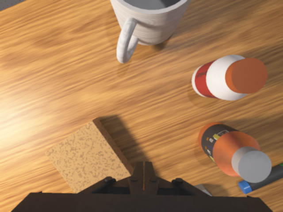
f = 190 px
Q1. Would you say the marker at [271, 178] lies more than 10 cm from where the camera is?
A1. yep

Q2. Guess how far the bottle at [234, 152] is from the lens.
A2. 18.6 cm or so.

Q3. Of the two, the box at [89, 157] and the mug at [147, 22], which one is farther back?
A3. the box

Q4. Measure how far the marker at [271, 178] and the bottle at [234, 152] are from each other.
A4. approx 12.1 cm

